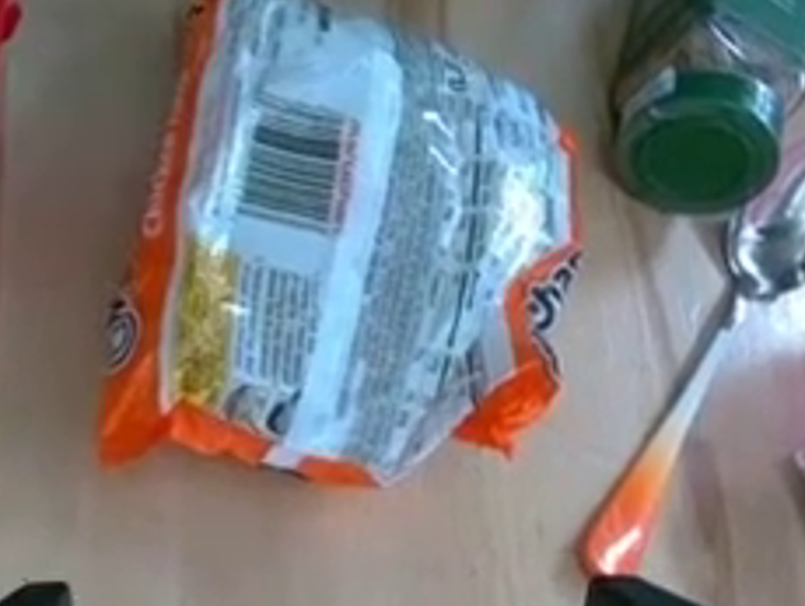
Should a rope on the green spice jar be pulled leftwards to centre it in the frame? Yes.
If this photo were mirrored by mistake, on which side of the noodle packet at pixel 358,250 would the green spice jar appear, left or right? Left.
If a scanner read this picture from top to bottom, which of the noodle packet at pixel 358,250 or the green spice jar would get scanned first? The green spice jar.
A curtain is raised over the photo from its bottom edge. Which of the green spice jar or the noodle packet at pixel 358,250 gets covered first? The noodle packet.
